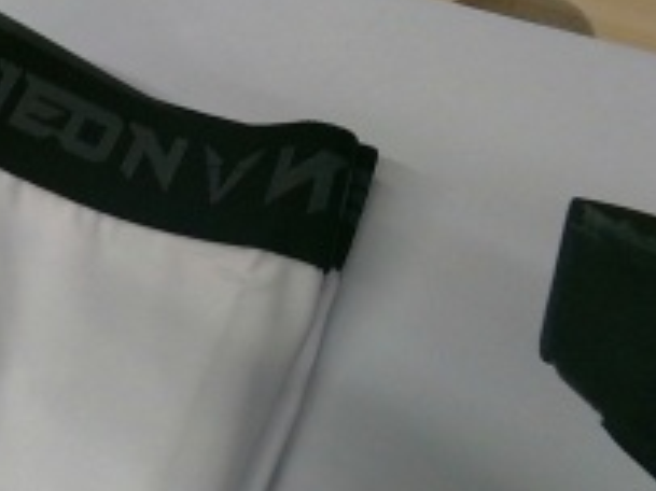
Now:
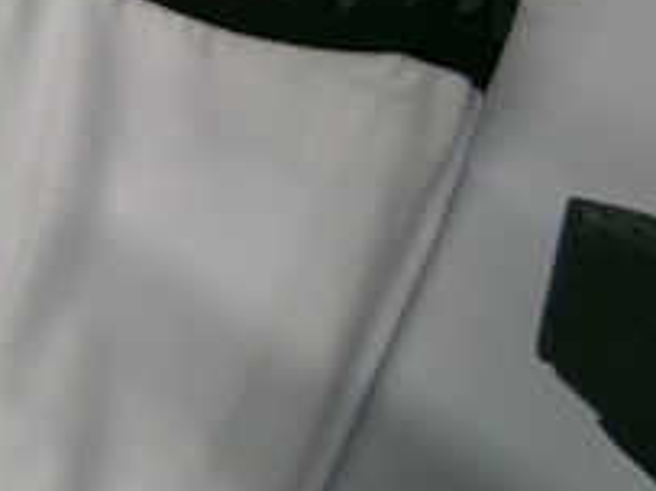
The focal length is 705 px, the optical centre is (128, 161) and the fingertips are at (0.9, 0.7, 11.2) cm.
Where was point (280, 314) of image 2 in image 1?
out of view
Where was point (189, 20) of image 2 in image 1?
[79, 207]
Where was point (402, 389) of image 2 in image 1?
out of view
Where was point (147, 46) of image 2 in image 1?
[41, 231]
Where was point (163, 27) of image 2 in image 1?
[56, 213]
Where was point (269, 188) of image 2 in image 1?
[149, 371]
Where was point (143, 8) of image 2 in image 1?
[38, 194]
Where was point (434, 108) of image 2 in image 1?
[290, 298]
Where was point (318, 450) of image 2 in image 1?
out of view
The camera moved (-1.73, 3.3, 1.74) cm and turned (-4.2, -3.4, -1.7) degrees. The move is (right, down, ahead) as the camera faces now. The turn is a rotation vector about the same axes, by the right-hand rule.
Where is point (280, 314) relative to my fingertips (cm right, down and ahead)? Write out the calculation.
In image 1: out of view, so can't triangulate
Depth ~ 14.6 cm
Right of the camera = (x - centre x) * depth / focal length = (280 - 128) * 14.6 / 705 = 3.1 cm
Down from the camera = (y - centre y) * depth / focal length = (314 - 161) * 14.6 / 705 = 3.2 cm
Offset = (right, down, depth) - fingertips = (3.1, 3.2, 14.6) - (0.9, 0.7, 11.2) = (2.2, 2.5, 3.4) cm
Would closing now pinch that exact spot? no
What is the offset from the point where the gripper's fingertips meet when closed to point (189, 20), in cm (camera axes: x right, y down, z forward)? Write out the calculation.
In image 1: (79, 207)
Lens distortion: small
With the camera's turn undone = (79, 207) rotated by (4.2, 3.4, 1.7) degrees = (120, 154)
Parallax in y = 154 - 20 = 134 px
Pixels from centre = 154 - 161 = -7 px
Depth = (focal length * move down - pixels from centre * move ahead) / parallax = (705 * 3.3 - (-7) * 1.74) / 134 = (2326.5 - (-12.18)) / 134 = 2338.68 / 134 = 17.5 cm
Right of the camera = (x - centre x) * depth / focal length = (189 - 128) * 17.5 / 705 = 1.5 cm
Down from the camera = (y - centre y) * depth / focal length = (20 - 161) * 17.5 / 705 = -3.5 cm
Offset = (right, down, depth) - fingertips = (1.5, -3.5, 17.5) - (0.9, 0.7, 11.2) = (0.6, -4.2, 6.3) cm
Would closing now pinch that exact spot? no
